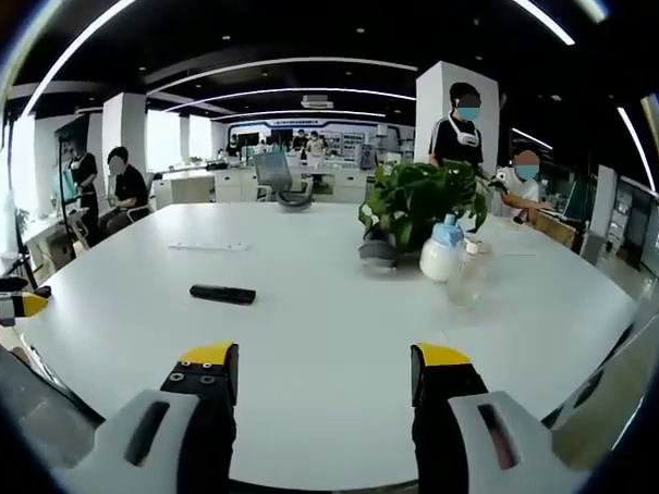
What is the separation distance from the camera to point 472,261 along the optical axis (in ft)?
1.219

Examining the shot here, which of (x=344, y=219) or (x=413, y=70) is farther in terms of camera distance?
(x=413, y=70)

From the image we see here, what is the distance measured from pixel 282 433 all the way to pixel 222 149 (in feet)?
21.055

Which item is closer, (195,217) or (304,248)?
(304,248)

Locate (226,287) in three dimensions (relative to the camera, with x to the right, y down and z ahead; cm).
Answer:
(-22.3, 8.9, 45.5)

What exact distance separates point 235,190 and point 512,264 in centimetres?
287.5

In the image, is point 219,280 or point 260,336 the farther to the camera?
point 219,280

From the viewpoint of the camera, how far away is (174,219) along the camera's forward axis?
92.2 cm

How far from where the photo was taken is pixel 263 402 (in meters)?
0.240

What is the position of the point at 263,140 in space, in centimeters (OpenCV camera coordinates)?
(-163.7, -262.5, 507.0)

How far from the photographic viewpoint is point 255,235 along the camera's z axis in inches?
29.87

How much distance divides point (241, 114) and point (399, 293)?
6.504 meters

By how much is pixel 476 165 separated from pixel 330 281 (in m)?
1.257

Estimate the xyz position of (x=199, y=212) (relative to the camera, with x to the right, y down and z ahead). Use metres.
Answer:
(-0.653, -0.171, 1.017)

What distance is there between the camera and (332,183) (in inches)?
108.36

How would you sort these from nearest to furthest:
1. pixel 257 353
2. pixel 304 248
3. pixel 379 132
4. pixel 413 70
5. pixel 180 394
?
pixel 180 394, pixel 257 353, pixel 304 248, pixel 413 70, pixel 379 132

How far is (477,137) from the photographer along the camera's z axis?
108.9 cm

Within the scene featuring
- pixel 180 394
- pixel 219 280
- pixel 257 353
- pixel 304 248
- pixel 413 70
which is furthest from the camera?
pixel 413 70

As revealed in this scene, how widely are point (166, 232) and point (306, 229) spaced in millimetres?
586

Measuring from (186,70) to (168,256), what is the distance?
4337mm

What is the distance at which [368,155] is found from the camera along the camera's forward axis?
3199 mm

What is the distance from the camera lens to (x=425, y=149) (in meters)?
2.831

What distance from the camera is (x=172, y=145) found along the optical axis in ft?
14.137
